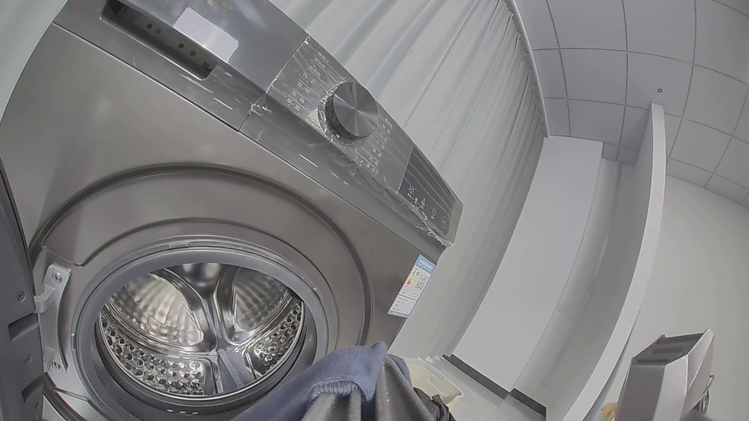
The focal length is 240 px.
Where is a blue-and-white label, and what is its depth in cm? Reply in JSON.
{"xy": [418, 276], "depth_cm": 40.2}
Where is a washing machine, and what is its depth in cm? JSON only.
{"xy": [226, 215], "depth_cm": 20.8}
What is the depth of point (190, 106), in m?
0.153
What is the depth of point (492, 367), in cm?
192.1
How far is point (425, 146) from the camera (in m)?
1.138
